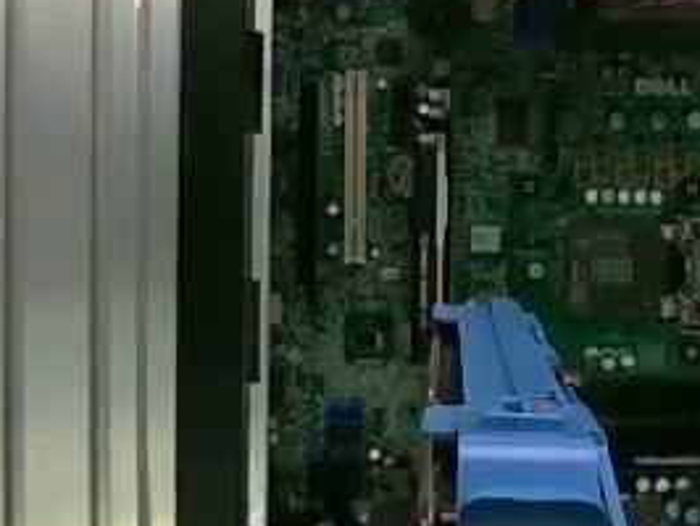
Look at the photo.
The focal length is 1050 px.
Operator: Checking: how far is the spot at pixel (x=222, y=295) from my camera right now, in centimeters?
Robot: I'd estimate 32.1 cm.
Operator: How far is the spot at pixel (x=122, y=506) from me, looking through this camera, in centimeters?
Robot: The depth is 50.9 cm.
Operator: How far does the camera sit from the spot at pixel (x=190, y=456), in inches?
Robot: Its depth is about 12.8 in.
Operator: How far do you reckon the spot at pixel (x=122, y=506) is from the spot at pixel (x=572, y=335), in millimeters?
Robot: Just about 223 mm.
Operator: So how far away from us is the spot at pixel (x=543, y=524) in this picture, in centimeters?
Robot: 12.6 cm.
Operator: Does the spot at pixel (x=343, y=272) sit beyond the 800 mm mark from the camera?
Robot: no
